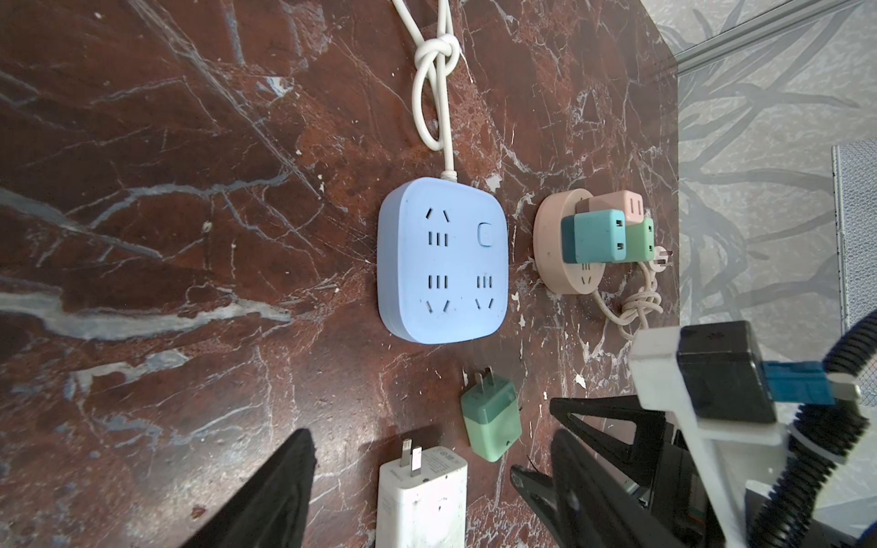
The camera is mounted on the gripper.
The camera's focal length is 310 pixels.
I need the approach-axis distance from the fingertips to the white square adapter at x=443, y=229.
approx. 4.9 in

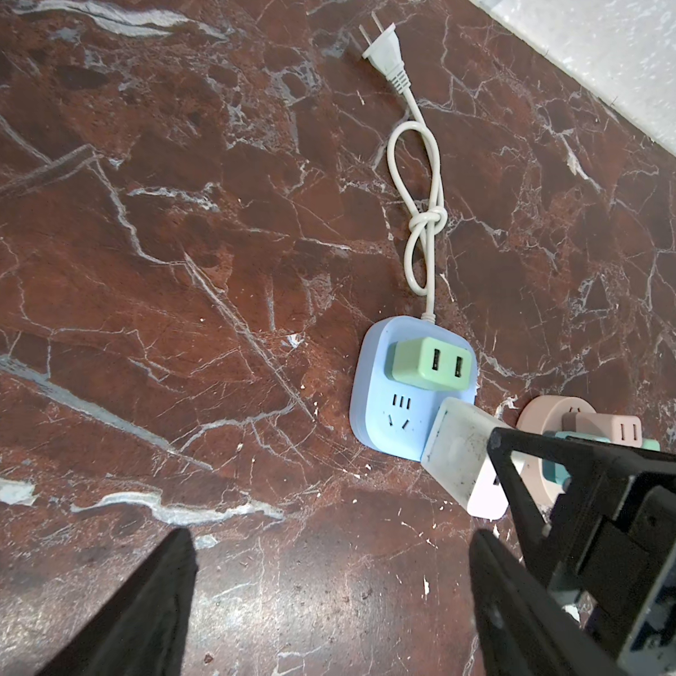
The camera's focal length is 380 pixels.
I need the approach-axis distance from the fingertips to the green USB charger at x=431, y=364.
approx. 5.7 in

